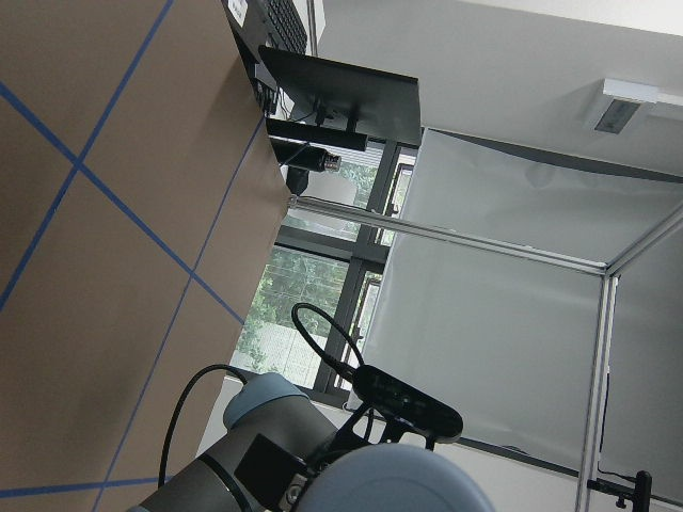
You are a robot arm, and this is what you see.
How far away from the viewer does the spot at pixel (409, 402) sit?

around 364 mm

Could you estimate how far the spot at pixel (108, 214) is from the camera?

around 690 mm

If I drew a straight line from the spot at pixel (3, 186) to the spot at pixel (108, 214), how long would it be?

around 179 mm

How far is the spot at pixel (58, 54) located from the spot at pixel (142, 107)?

around 167 mm

How much is the distance from the spot at pixel (463, 116) to the spot at pixel (518, 98)?

around 340 mm

